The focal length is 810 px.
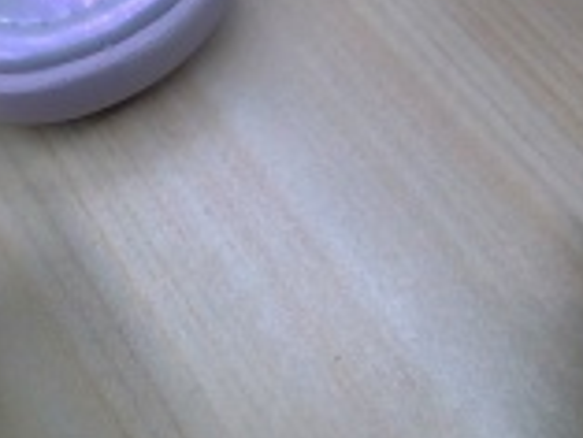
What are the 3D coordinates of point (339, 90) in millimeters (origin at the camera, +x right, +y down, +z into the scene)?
(7, -19, 117)

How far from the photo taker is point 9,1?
102 millimetres

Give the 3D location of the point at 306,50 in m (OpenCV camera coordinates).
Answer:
(0.002, -0.025, 0.120)

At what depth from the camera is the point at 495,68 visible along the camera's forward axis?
0.12m

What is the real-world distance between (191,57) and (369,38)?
2.7 centimetres

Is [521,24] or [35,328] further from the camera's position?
[521,24]

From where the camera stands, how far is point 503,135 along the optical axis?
11.5cm

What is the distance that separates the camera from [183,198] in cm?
10.9

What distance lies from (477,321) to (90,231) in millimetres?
51

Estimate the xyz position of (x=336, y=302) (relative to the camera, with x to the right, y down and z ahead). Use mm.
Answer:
(5, 10, 104)

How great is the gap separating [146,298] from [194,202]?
15mm

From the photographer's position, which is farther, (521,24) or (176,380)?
(521,24)

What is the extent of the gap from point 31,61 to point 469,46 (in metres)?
0.06

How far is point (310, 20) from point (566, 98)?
39mm

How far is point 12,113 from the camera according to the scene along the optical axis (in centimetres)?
10.3

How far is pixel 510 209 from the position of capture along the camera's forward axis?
4.37 inches

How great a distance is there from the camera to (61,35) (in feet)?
0.33

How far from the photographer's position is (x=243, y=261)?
0.11 m

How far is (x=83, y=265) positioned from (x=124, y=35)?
30mm

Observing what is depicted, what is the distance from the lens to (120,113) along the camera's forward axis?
114 millimetres
